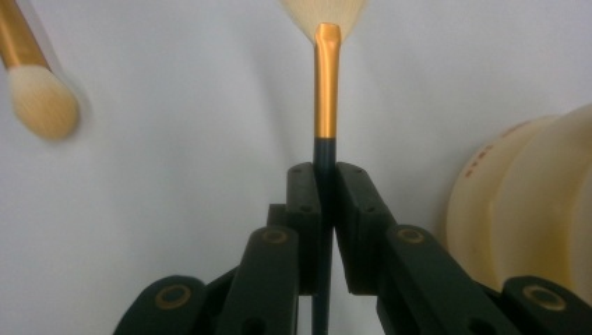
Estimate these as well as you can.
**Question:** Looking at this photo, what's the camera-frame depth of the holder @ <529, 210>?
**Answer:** approximately 3.7 in

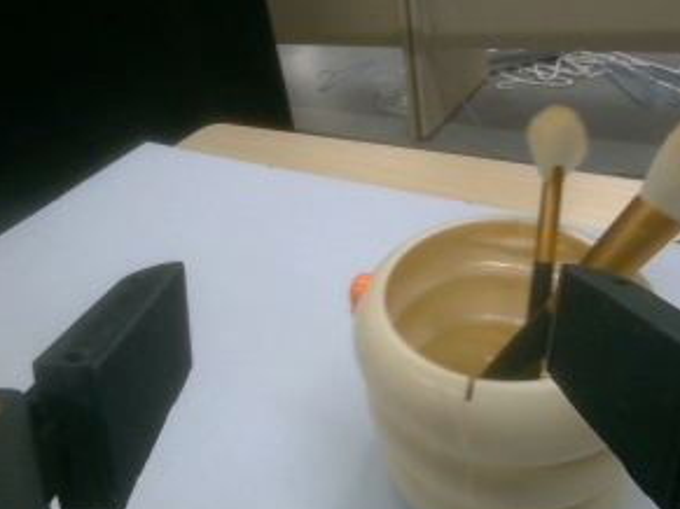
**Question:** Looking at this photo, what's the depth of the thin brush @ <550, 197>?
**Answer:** approximately 7.5 in

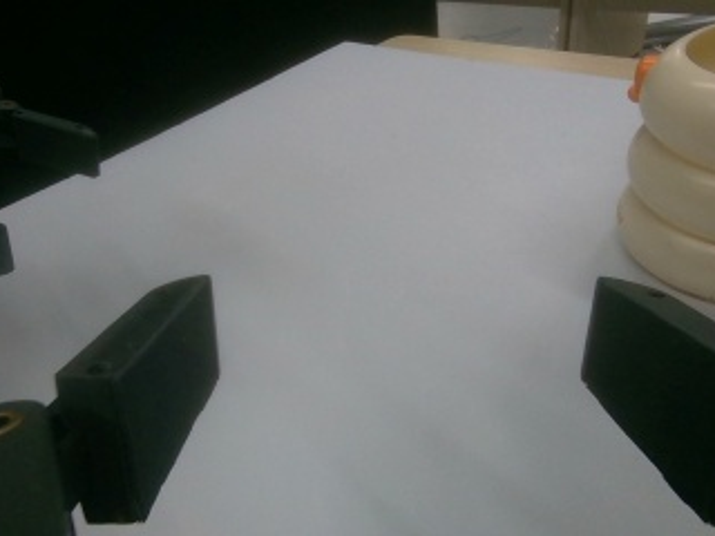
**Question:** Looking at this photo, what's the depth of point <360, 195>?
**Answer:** approximately 13.7 in

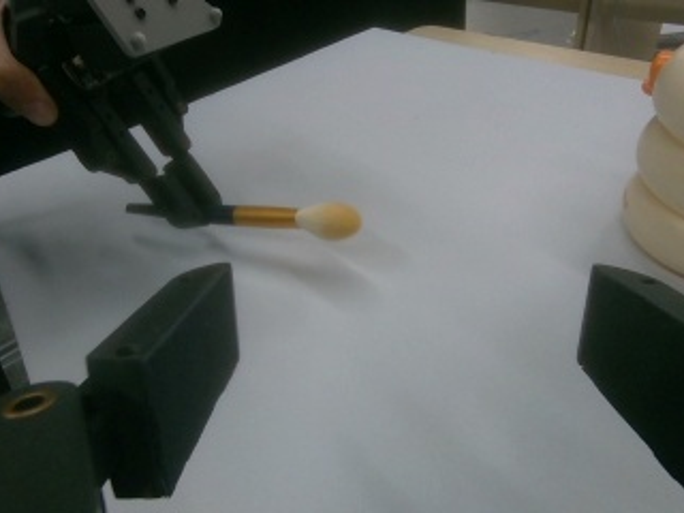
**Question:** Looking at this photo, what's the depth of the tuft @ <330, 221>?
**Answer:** approximately 10.2 in

